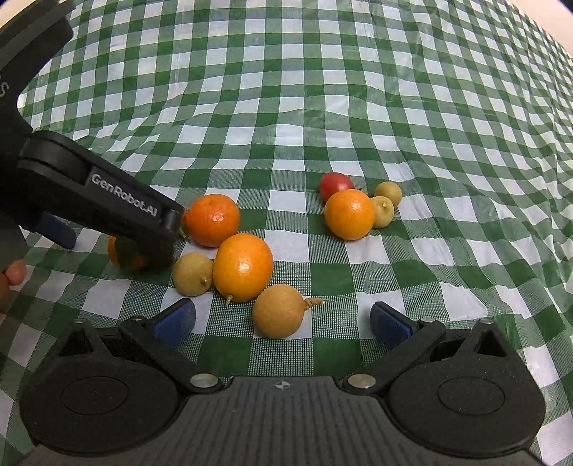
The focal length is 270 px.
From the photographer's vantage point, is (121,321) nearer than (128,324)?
No

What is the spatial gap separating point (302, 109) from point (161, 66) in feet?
0.854

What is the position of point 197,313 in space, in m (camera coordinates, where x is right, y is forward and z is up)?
(-0.052, 0.151, -0.044)

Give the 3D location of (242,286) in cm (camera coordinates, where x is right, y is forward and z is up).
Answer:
(-2.3, 14.9, -2.6)

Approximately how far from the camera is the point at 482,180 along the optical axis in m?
0.268

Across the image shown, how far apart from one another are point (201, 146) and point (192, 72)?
0.574 feet

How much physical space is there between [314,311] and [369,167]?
19.2cm

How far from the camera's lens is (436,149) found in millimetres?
302

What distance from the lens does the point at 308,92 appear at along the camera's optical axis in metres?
0.334

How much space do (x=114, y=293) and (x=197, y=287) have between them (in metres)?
0.065

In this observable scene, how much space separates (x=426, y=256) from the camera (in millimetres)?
188

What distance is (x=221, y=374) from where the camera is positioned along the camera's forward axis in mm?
124

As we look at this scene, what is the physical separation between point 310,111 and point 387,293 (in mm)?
260

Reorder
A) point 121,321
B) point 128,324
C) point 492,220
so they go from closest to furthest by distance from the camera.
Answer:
point 128,324 < point 121,321 < point 492,220

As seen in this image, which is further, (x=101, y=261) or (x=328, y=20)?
(x=328, y=20)

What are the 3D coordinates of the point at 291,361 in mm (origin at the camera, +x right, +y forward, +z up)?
(4, 130, -63)

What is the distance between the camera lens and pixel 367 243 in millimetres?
201

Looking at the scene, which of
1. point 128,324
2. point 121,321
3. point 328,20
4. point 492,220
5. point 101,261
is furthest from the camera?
point 328,20

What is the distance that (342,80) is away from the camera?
13.17 inches

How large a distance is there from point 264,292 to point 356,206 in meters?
0.095

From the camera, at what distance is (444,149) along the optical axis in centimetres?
30.1

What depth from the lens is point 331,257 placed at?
0.189 m
